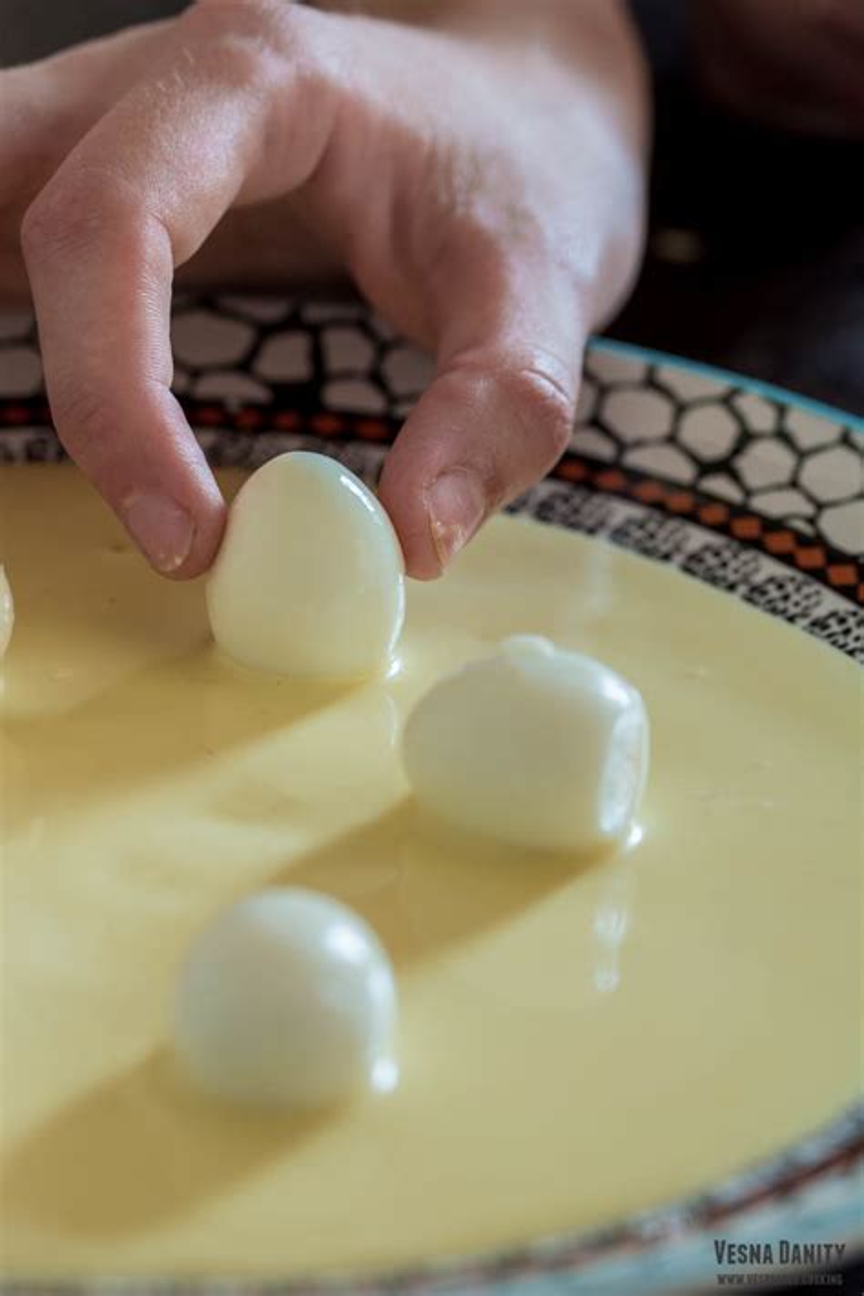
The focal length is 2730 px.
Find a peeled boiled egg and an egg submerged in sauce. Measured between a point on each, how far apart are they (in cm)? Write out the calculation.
Peeled boiled egg: pixel (531, 748), depth ~ 32.4 cm
Egg submerged in sauce: pixel (308, 573), depth ~ 35.3 cm
Offset across the image ~ 3.5 cm
Depth offset = 35.3 - 32.4 = 2.9 cm
Total distance = sqrt(offset across the image**2 + depth offset**2) = sqrt(3.5**2 + 2.9**2) = 4.5 cm
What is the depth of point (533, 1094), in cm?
29.7
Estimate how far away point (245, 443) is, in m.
0.426
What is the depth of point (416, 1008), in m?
0.306
